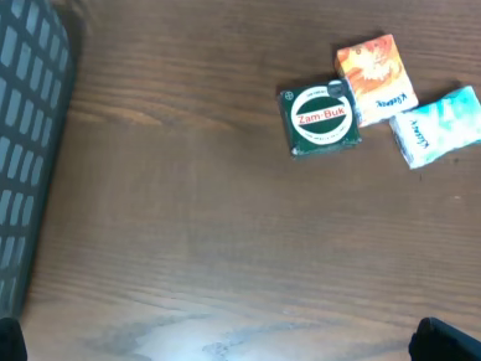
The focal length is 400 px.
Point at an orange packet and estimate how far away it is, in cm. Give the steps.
Location: (368, 63)
Opposite edges: (361, 43), (390, 117)
Apparent span = sqrt((390 - 361)**2 + (117 - 43)**2) = 79 px
Physical span ~ 7.5 cm
Distance from the camera = focal length * physical span / apparent span = 400 * 7.5 / 79 = 38.0 cm
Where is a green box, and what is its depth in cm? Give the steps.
Location: (316, 106)
Opposite edges: (285, 125), (356, 111)
Apparent span = sqrt((356 - 285)**2 + (125 - 111)**2) = 72 px
Physical span ~ 6.6 cm
Distance from the camera = focal length * physical span / apparent span = 400 * 6.6 / 72 = 36.7 cm
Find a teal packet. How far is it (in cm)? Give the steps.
Location: (443, 125)
Opposite edges: (431, 103), (450, 150)
Apparent span = sqrt((450 - 431)**2 + (150 - 103)**2) = 51 px
Physical span ~ 4.5 cm
Distance from the camera = focal length * physical span / apparent span = 400 * 4.5 / 51 = 35.3 cm
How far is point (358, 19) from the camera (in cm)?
40.6
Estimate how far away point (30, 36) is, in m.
0.299
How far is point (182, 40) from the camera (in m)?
0.416
